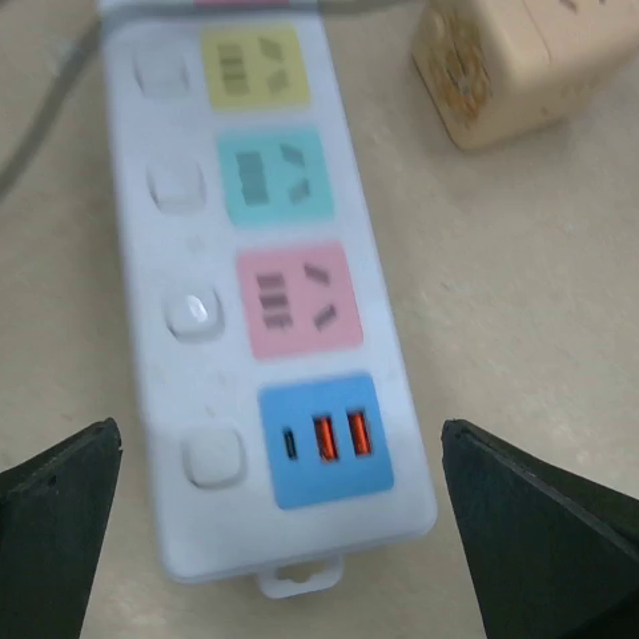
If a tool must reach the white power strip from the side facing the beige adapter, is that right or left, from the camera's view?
right
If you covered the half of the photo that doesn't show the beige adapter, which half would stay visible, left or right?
right
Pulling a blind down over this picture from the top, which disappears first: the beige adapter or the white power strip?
the beige adapter
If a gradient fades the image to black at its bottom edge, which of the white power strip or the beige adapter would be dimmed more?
the white power strip
